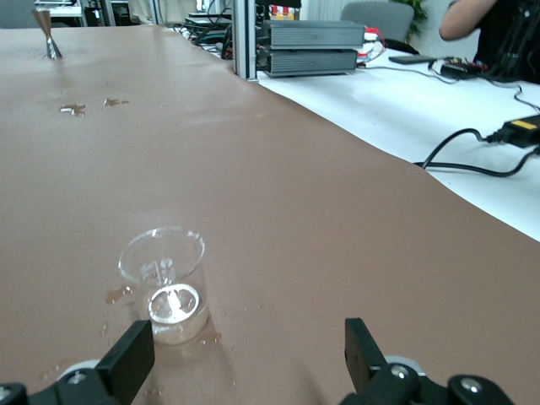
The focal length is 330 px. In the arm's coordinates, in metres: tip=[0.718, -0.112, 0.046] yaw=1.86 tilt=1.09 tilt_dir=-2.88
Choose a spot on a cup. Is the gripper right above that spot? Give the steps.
Cup: pixel (164, 291)
Going straight down, the gripper lands at: (251, 377)
Gap right in the picture ≈ -0.064 m
Gap up in the picture ≈ 0.059 m
Picture right, in the arm's axes = (cos(yaw), sin(yaw)) = (cos(1.86), sin(1.86)) = (-0.285, 0.958)
Picture up, in the arm's axes = (-sin(yaw), cos(yaw)) = (-0.958, -0.285)
Move = gap right * picture right + gap up * picture up = -0.064 * (-0.285, 0.958) + 0.059 * (-0.958, -0.285) = (-0.038, -0.078) m
New position = tip + move = (0.718, -0.112) + (-0.038, -0.078) = (0.680, -0.190) m
Distance to move = sqrt((-0.038)^2 + (-0.078)^2) = 0.087 m
Lined up (within 0.02 m)? 0.087 >= 0.02, so no
